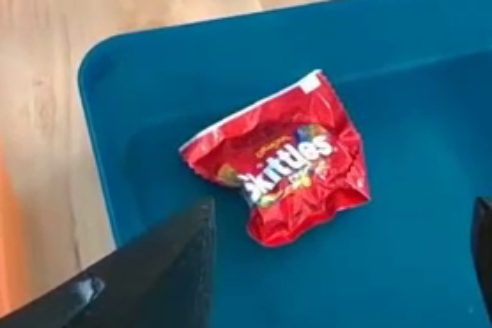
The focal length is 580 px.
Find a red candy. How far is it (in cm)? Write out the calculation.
Location: (278, 151)
Endpoints: (250, 107), (313, 226)
Size in pixels = √((313 − 250)² + (226 − 107)²) = 135 px
True size ≈ 6.7 cm
Distance from the camera = focal length × true size ÷ size in pixels = 580 × 6.7 ÷ 135 = 28.8 cm
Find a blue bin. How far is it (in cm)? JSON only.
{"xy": [487, 70], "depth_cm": 33.6}
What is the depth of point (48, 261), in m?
0.25
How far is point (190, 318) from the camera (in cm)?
8.4
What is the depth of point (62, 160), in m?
0.27
